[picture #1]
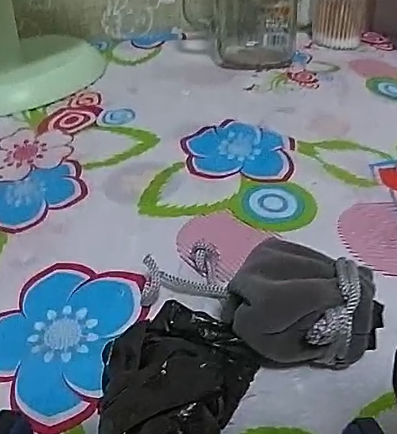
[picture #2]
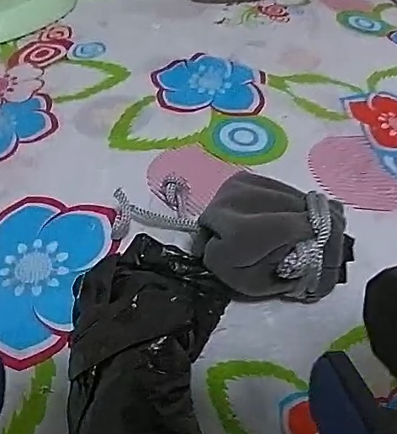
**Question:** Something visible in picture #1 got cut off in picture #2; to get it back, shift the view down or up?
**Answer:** up

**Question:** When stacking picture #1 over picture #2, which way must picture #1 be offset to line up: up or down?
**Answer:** up

